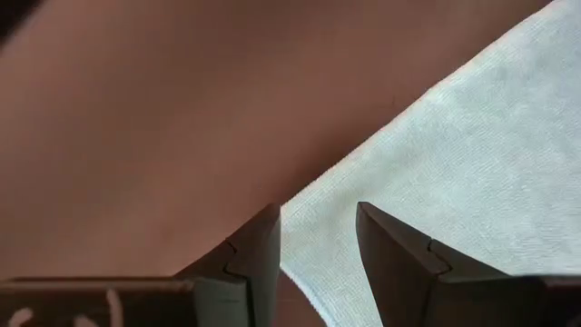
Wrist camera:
From the lens, point column 401, row 252 is about 71 millimetres away.
Point column 142, row 153 and point column 176, row 189 are 33 millimetres apart.
Point column 97, row 311 and point column 230, row 153 are 150 millimetres apart.
